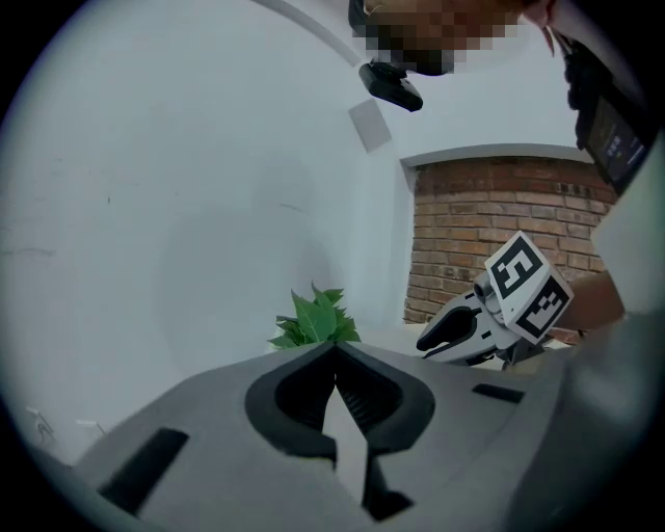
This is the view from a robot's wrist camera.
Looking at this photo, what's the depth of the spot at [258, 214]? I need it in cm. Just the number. 39.3
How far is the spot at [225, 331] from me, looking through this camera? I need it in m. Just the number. 0.351
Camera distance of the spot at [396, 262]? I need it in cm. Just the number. 65.5
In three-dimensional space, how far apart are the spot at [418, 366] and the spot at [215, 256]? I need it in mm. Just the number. 425
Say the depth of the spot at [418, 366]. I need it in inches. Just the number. 2.5
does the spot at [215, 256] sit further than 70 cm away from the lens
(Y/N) N.
